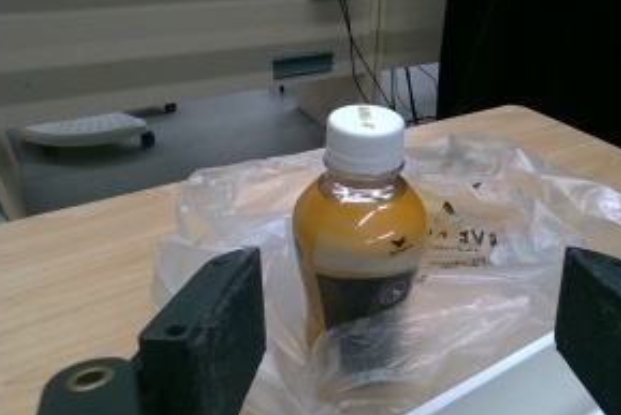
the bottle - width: 5.3 cm
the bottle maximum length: 8.4 cm
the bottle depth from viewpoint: 18.0 cm
